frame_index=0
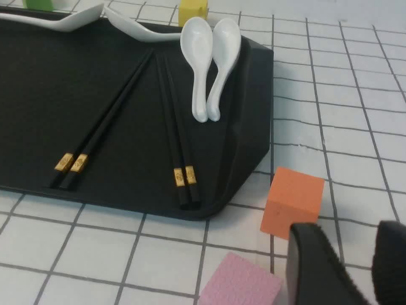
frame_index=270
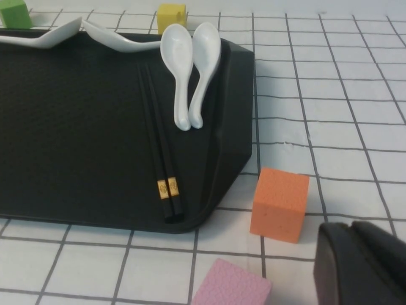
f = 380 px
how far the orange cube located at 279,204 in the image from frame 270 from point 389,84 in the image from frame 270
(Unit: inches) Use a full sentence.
A straight line from the orange cube located at 279,204 in the image from frame 270 to point 389,84 in the image from frame 270 would be 10.3 inches long.

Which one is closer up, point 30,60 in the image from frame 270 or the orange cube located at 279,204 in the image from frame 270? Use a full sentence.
Of point 30,60 in the image from frame 270 and the orange cube located at 279,204 in the image from frame 270, the lower depth value goes to the orange cube located at 279,204 in the image from frame 270.

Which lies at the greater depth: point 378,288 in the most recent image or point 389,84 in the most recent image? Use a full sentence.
Given point 378,288 in the most recent image and point 389,84 in the most recent image, the farther one from the lens is point 389,84 in the most recent image.

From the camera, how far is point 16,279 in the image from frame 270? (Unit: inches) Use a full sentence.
The z-distance from the camera to point 16,279 in the image from frame 270 is 10.1 inches.

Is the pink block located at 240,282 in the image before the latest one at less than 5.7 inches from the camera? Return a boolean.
false

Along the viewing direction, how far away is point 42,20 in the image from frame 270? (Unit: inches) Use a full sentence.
Point 42,20 in the image from frame 270 lies at roughly 21.8 inches from the camera.

